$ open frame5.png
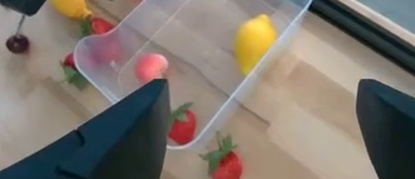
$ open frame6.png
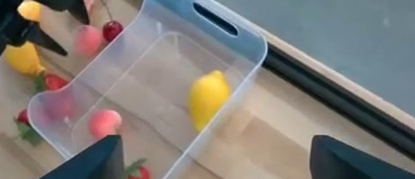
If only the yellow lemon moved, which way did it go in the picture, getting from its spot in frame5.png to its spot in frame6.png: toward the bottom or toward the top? Toward the bottom
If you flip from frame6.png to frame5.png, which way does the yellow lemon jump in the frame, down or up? Up
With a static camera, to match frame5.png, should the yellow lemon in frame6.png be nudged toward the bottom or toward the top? Toward the top
